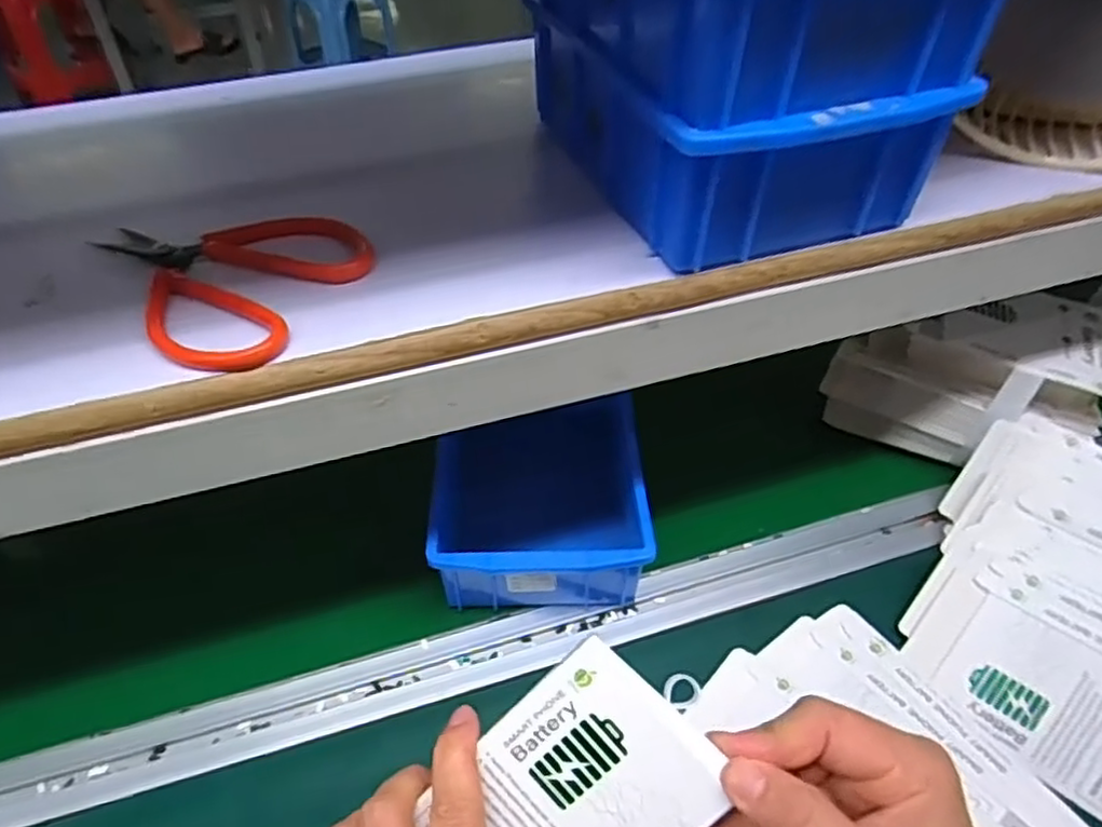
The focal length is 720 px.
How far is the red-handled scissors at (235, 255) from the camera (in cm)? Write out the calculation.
Edge pixels: (94, 246), (358, 230)
Real span across the view ≈ 11.4 cm
Span in pixels = √((358 − 94)² + (246 − 230)²) = 264 px
Depth = focal length × real span / span in pixels = 720 × 11.4 / 264 = 31.1 cm
